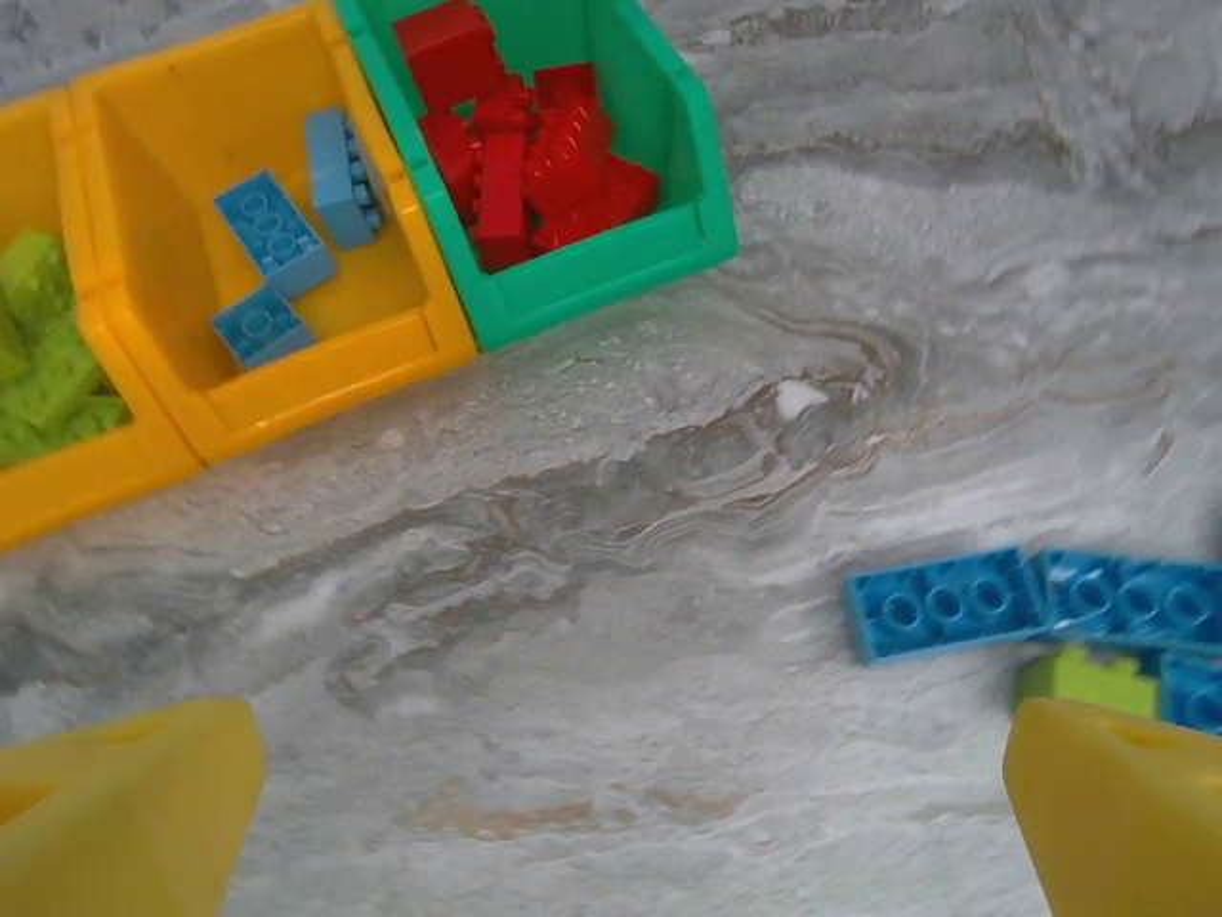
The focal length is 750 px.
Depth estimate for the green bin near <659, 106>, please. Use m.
About 0.323 m
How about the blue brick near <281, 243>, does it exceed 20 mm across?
Yes
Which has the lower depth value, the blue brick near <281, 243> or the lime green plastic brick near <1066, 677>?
The lime green plastic brick
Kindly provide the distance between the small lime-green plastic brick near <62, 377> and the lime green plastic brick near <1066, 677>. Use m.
About 0.413 m
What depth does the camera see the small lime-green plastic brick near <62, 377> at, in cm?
About 32.3 cm
